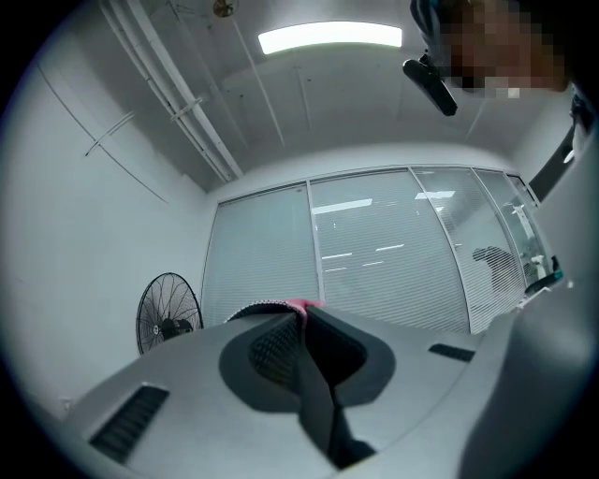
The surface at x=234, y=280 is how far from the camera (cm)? 105.8 centimeters
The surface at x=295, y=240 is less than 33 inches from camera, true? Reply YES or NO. NO
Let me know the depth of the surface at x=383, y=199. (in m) 1.071 meters
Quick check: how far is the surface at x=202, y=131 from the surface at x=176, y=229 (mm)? 995 millimeters
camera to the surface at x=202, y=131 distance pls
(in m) 1.009 meters
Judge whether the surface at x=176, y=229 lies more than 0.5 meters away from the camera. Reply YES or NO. YES
